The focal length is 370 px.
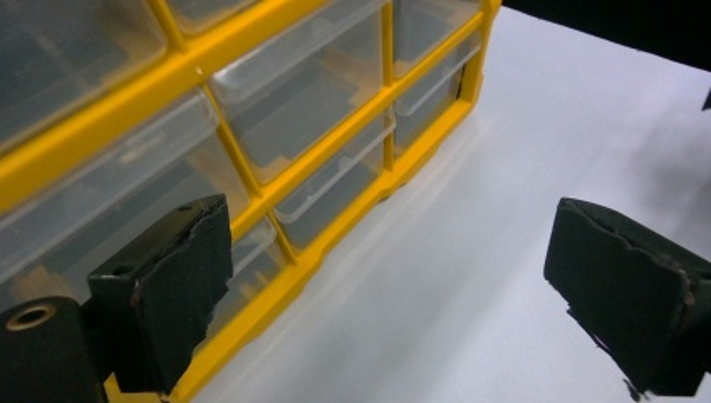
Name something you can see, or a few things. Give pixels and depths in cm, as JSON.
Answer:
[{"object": "organizer", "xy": [277, 126], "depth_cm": 20.0}]

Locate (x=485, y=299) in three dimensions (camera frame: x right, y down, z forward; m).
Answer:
(0.104, 0.078, 0.292)

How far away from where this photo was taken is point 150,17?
12.5 centimetres

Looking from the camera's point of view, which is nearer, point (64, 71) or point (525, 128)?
point (64, 71)

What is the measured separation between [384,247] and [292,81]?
18.0cm

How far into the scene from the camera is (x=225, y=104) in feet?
0.528

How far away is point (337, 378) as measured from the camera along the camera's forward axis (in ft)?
0.881

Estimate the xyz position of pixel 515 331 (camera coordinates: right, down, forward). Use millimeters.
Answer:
(122, 99, 276)

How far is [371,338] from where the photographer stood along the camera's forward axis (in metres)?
0.283

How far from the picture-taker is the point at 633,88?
0.407 metres

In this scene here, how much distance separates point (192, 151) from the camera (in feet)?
0.551

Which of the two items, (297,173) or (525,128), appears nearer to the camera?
(297,173)

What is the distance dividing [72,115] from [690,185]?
0.455m

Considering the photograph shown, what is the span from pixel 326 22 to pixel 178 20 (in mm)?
71

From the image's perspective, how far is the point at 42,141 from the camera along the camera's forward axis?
0.386 ft

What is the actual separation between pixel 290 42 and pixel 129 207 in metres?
0.103

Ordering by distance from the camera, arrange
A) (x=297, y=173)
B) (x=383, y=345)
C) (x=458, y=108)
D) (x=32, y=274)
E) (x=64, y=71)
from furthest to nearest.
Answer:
(x=458, y=108) → (x=383, y=345) → (x=297, y=173) → (x=32, y=274) → (x=64, y=71)

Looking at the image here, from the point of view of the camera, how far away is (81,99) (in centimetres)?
12.2
